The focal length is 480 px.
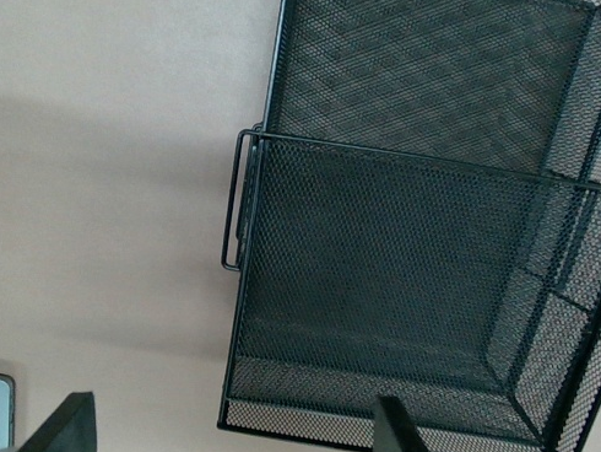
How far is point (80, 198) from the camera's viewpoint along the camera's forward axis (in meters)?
0.425

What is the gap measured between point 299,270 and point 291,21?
21.7cm

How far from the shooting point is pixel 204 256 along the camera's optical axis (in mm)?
443

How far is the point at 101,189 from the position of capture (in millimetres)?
423

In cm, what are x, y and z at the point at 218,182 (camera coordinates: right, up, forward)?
(-7.4, 3.9, 42.6)

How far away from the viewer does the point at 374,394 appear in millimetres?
376

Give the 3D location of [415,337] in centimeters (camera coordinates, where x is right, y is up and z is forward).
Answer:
(11.1, -10.8, 46.9)

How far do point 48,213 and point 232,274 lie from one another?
0.594 feet

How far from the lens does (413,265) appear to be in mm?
450

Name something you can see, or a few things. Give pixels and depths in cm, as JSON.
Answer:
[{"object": "tray", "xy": [244, 231], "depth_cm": 30.3}]

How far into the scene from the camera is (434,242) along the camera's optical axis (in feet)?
1.459

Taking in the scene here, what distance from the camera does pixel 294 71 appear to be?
0.403 m

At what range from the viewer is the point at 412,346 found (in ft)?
1.548

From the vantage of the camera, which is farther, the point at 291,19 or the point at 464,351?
the point at 464,351

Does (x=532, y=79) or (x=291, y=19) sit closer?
(x=291, y=19)

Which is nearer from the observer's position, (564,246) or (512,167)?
(564,246)

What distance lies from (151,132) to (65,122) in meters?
0.077

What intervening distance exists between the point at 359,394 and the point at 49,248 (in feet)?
1.024
